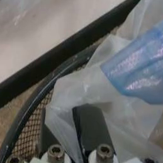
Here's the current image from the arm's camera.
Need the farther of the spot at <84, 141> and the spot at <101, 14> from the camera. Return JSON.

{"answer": "spot at <101, 14>"}

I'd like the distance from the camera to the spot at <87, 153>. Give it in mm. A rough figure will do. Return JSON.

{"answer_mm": 100}

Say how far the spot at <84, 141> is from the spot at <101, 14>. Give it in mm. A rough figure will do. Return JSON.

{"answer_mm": 415}

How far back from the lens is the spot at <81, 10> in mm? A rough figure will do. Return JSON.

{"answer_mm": 445}

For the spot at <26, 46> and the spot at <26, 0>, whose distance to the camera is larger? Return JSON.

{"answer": "spot at <26, 46>"}

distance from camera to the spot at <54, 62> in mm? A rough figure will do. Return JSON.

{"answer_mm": 472}

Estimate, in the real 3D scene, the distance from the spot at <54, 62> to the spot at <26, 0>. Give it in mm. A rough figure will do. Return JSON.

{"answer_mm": 215}

